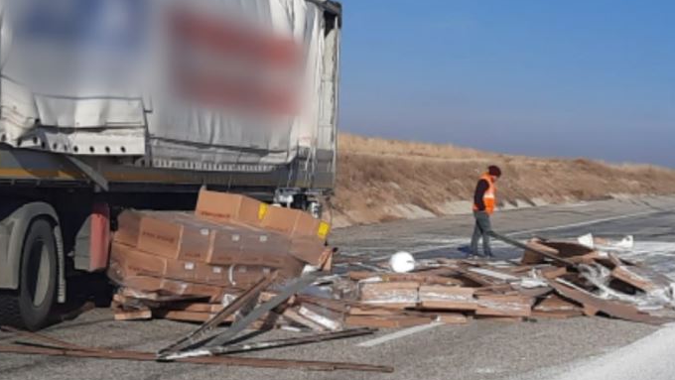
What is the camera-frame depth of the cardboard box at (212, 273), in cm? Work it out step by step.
Edges: (193, 264), (231, 284)
True size across the line of sight ~ 42.6 cm
Size in the image = sqrt((231 - 193)**2 + (284 - 264)**2) = 43 px
Focal length ~ 1130 px
Distance from the camera = focal length * true size / size in the image = 1130 * 42.6 / 43 = 1119.5 cm
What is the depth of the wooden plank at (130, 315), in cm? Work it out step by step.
Edges: (113, 316), (152, 314)
True size across the line of sight ~ 37.5 cm
Size in the image = sqrt((152 - 113)**2 + (316 - 314)**2) = 39 px
Distance from the camera = focal length * true size / size in the image = 1130 * 37.5 / 39 = 1086.5 cm
